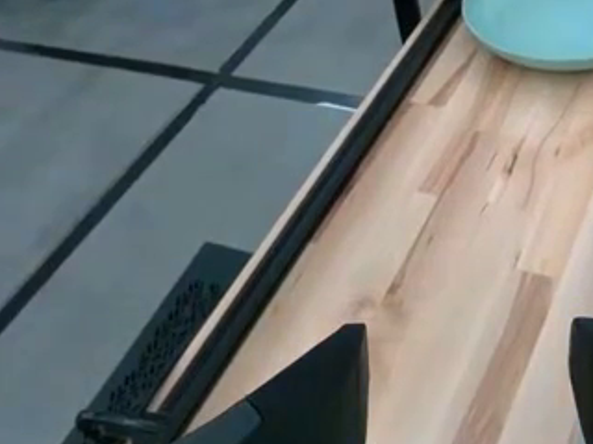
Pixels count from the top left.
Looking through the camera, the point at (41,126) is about 2.7 meters away.
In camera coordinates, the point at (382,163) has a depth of 0.6 meters.
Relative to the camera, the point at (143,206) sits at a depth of 2.2 meters.
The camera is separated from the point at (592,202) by 0.5 meters.
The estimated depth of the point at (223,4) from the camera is 3.0 meters.
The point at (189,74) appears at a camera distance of 2.6 meters.
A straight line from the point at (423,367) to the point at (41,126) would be 2.6 meters long.
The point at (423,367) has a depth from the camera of 0.4 meters.
